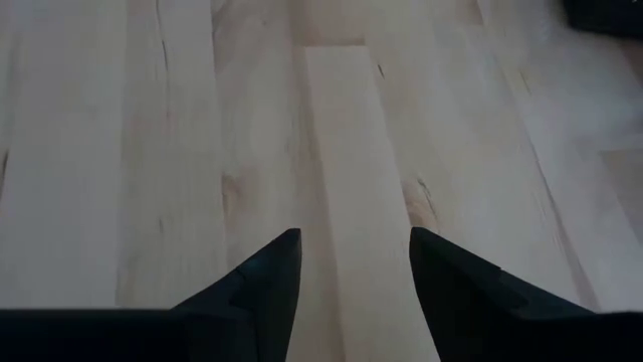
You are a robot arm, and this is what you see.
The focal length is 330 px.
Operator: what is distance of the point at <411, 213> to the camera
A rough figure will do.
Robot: Around 7 inches.
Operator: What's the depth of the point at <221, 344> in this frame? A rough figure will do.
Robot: Around 2 inches.
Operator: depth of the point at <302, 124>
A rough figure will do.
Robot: Around 7 inches.
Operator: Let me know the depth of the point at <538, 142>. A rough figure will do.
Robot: Around 8 inches.
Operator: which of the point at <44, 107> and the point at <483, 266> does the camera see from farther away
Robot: The point at <44, 107>.
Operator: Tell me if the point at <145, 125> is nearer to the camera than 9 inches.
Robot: Yes.
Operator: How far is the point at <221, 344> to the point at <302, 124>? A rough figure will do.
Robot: Around 6 inches.
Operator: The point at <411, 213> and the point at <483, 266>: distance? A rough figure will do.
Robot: Around 4 inches.
